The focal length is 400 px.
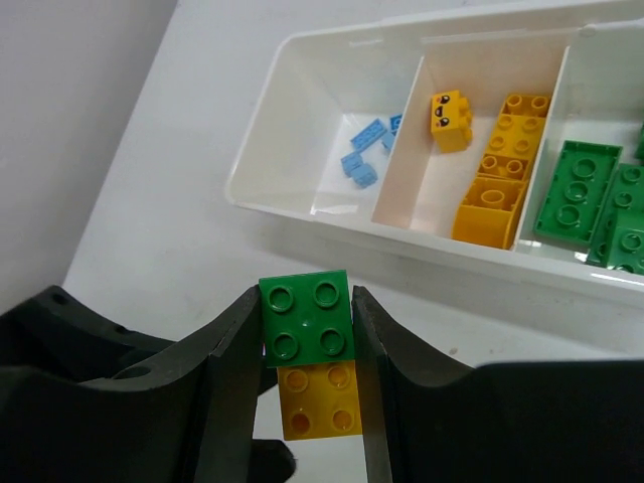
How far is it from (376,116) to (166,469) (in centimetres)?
33.7

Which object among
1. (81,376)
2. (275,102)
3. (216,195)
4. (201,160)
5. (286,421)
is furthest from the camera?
(201,160)

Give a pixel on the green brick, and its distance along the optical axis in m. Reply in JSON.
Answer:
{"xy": [306, 318], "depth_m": 0.137}

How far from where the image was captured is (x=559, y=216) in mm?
244

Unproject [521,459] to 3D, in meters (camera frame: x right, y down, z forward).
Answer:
(0.015, 0.016, 0.030)

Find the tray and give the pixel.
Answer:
(302, 206)

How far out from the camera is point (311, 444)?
0.304 meters

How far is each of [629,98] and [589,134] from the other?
0.029 m

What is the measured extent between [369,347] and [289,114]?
0.880ft

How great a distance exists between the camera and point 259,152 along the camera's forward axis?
1.006ft

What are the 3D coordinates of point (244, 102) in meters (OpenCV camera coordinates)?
(-0.092, -0.164, 0.458)

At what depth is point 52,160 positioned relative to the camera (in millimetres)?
581

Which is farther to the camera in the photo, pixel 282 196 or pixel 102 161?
pixel 102 161

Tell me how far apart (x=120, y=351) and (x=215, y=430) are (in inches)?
4.92

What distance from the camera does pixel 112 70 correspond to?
0.620 metres

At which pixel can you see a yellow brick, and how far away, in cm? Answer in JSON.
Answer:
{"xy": [320, 400], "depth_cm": 14.8}

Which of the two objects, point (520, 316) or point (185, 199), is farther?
point (185, 199)

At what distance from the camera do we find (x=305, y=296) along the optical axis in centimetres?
13.8

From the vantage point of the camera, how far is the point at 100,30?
59.5 cm

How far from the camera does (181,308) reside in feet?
1.367
